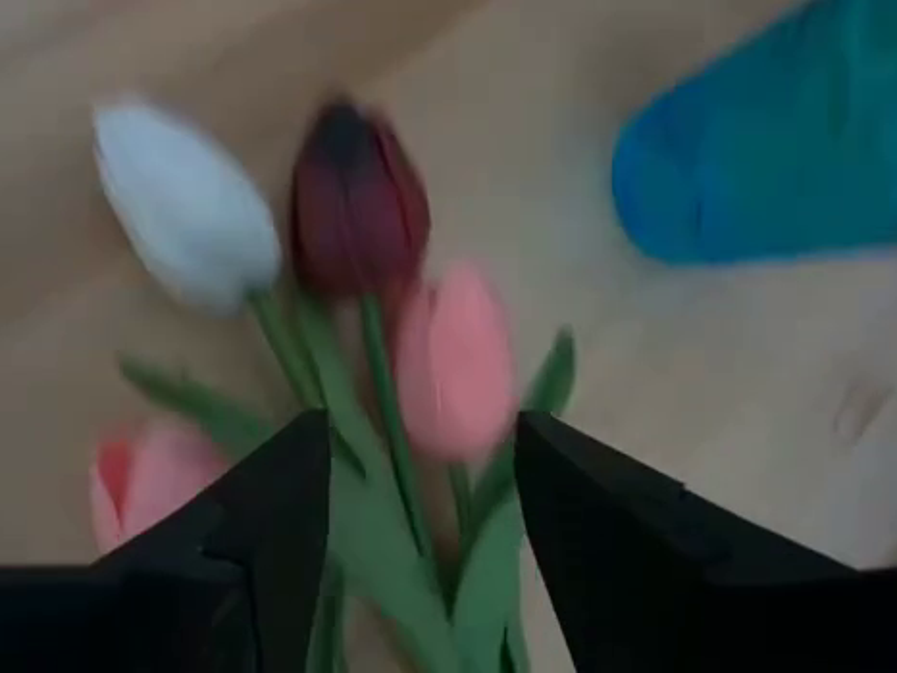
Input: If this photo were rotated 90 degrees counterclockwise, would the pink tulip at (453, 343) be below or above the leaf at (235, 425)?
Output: above
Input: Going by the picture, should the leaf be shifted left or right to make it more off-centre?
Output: left
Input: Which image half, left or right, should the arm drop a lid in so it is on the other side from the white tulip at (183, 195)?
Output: right
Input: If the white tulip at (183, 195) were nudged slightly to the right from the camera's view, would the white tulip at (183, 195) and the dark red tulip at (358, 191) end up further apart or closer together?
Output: closer together
